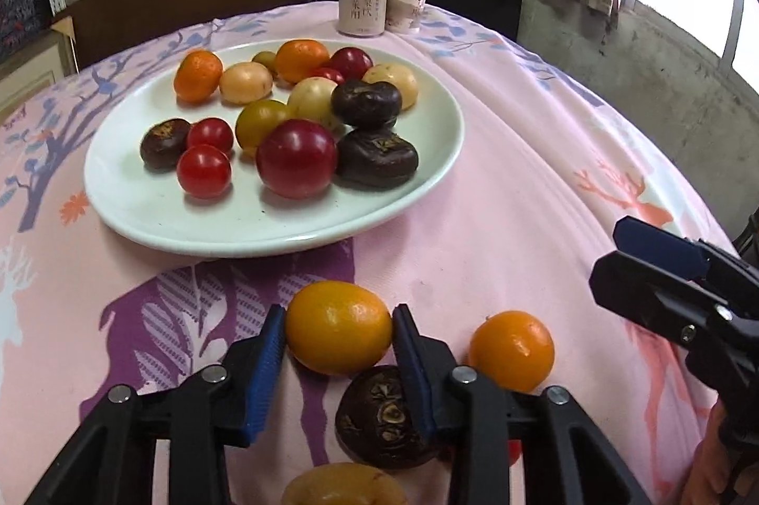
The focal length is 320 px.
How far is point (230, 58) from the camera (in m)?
0.27
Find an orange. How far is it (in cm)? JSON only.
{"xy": [513, 349], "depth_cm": 10.1}
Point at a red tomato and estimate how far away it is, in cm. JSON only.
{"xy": [297, 157], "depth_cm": 14.6}
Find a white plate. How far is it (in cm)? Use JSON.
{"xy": [146, 207], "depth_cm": 16.1}
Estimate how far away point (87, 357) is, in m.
0.12
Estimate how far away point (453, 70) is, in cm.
30.8
